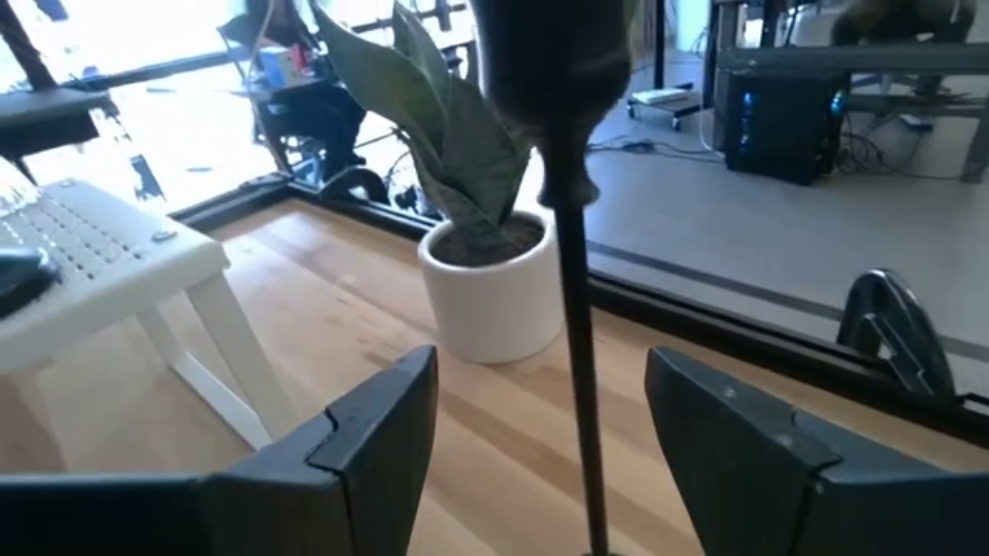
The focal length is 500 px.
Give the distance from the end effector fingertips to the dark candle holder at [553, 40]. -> 0.064 metres.
